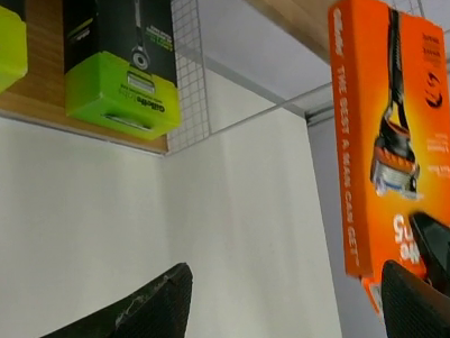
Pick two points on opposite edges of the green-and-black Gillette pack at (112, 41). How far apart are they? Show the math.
Actual size ≈ 11.0 cm
Edge pixels: (65, 43), (173, 40)
Size in the image = √((173 - 65)² + (43 - 40)²) = 108 px
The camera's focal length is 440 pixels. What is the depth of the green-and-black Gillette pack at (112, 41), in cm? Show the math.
Depth = focal length · actual size / size in the image = 440 · 11.0 / 108 = 44.8 cm
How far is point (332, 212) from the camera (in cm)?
89.8
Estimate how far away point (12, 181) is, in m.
0.370
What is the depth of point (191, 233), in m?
0.537
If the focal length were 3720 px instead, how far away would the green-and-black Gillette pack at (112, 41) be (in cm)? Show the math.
Depth = focal length · actual size / size in the image = 3720 · 11.0 / 108 = 378.9 cm
